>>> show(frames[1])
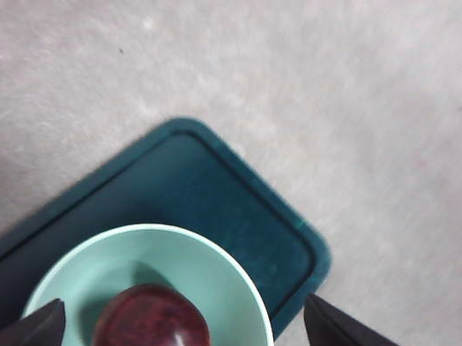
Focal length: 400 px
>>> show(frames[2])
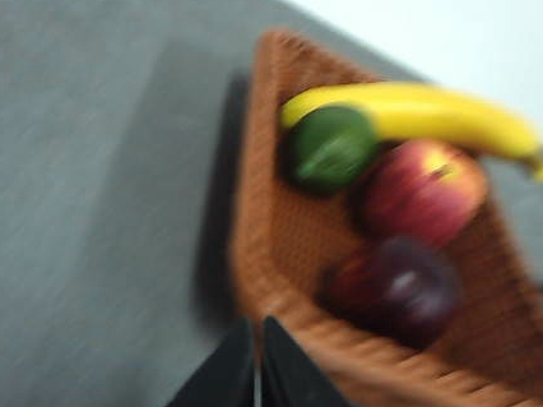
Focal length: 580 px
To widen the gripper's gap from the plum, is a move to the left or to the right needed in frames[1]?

Right.

